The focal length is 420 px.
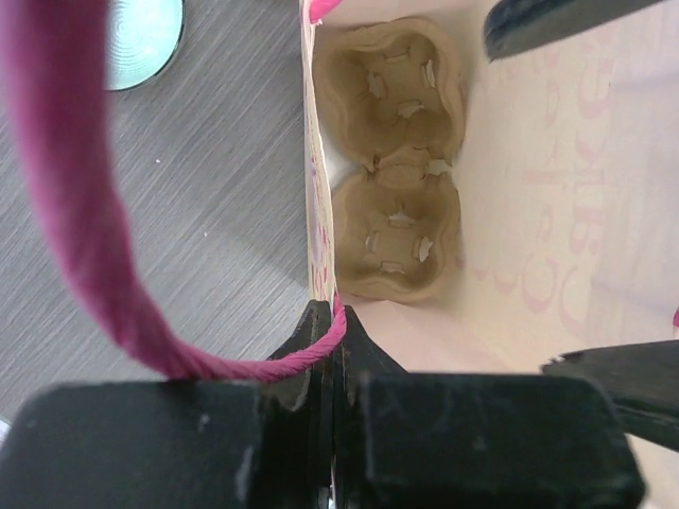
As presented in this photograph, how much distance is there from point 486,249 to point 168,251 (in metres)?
0.269

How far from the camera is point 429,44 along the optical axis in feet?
0.970

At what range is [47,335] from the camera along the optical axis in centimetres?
38.1

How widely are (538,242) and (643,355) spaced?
0.157 meters

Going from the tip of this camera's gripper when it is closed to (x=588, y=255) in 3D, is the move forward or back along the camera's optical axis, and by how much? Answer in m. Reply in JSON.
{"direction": "forward", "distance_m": 0.040}

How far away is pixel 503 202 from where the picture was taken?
0.827 ft

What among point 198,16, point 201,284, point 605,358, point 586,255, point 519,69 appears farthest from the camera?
point 201,284

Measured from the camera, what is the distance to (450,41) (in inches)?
11.21

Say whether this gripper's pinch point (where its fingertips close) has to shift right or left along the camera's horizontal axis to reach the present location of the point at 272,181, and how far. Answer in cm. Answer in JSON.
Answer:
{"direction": "left", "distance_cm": 5.6}

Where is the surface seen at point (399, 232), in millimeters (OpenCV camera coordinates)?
(50, -20, 351)

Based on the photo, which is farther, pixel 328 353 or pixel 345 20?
pixel 345 20

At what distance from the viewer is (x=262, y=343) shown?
15.80 inches

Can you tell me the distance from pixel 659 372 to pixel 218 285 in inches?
14.02

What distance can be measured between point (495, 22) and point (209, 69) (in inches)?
12.53

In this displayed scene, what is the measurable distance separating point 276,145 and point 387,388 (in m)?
0.346

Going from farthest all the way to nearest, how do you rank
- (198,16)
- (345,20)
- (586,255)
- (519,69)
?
(198,16), (345,20), (519,69), (586,255)

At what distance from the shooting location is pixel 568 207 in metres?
0.202

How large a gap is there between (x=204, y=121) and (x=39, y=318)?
0.236 metres

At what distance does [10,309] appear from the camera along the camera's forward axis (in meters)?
0.373

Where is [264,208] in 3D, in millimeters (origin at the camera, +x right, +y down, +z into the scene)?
(-67, -43, 370)

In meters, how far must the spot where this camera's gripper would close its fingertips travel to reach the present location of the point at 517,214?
0.145

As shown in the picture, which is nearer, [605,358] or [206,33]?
[605,358]

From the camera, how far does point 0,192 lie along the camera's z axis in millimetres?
348

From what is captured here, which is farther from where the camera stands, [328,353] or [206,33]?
[206,33]

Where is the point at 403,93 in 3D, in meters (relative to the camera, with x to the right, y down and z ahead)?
(0.049, -0.126, 0.321)

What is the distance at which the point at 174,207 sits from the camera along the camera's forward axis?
1.191 ft

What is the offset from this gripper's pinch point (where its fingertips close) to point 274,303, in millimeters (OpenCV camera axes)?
(-59, 26, 243)
